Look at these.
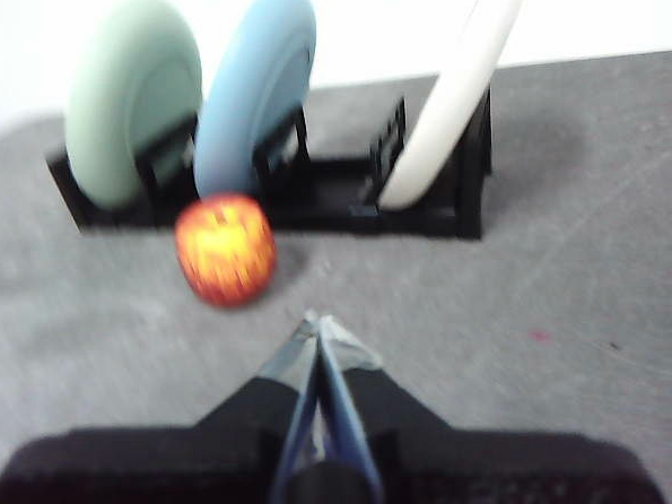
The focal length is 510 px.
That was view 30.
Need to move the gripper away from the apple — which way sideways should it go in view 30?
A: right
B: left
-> A: right
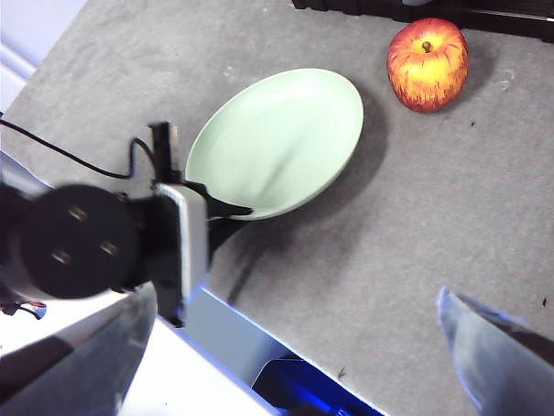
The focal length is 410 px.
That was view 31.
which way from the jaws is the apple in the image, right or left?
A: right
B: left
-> A: right
